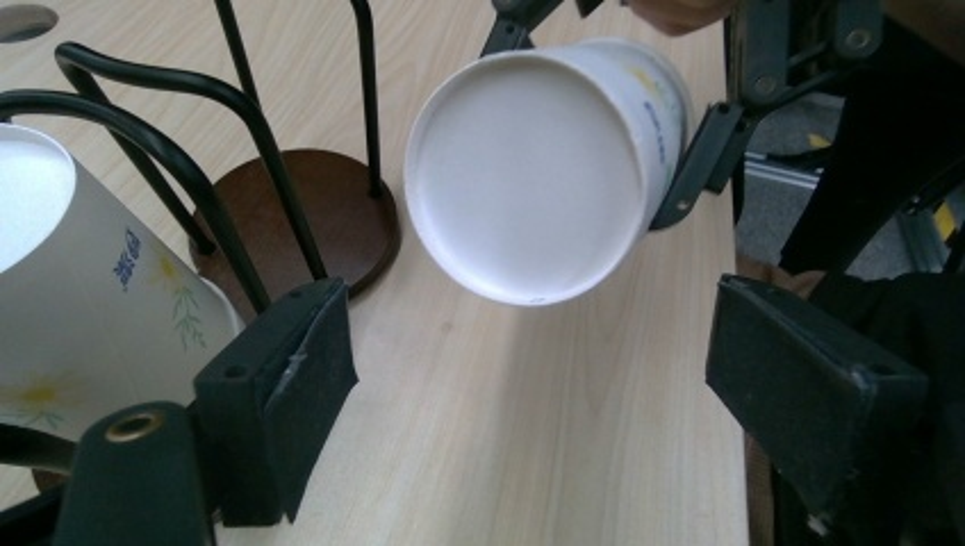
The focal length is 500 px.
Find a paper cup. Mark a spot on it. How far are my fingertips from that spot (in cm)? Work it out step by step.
Where the fingertips would meet: at (524, 305), depth ≈ 11.4 cm
Paper cup: at (547, 139), depth ≈ 10.1 cm
Forward = object depth − fingertip depth = 10.1 − 11.4 = -1.3 cm
Right of the fingertips ≈ 0.4 cm
Down from the fingertips ≈ -3.5 cm
Distance = √(forward² + right² + down²) = √((-1.3)² + 0.4² + (-3.5)²) = 3.8 cm
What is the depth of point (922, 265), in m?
1.153
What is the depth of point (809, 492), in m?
0.069
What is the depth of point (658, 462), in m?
0.222
